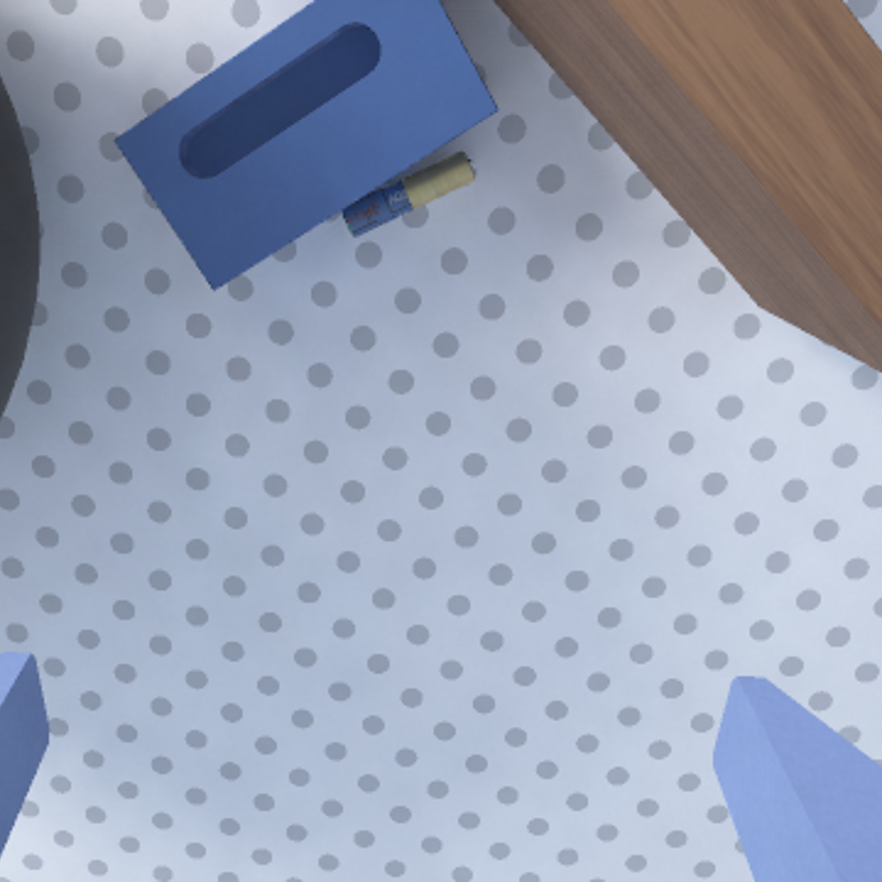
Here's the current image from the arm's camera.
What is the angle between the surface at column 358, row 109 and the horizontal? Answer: approx. 0°
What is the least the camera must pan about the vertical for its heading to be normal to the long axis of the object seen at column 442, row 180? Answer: approx. 24°
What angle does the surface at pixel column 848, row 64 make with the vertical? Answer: approx. 90°
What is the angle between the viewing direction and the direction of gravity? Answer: approx. 19°
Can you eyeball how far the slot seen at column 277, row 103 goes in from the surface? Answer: approx. 1cm
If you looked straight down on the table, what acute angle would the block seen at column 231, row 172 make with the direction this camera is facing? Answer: approx. 64°
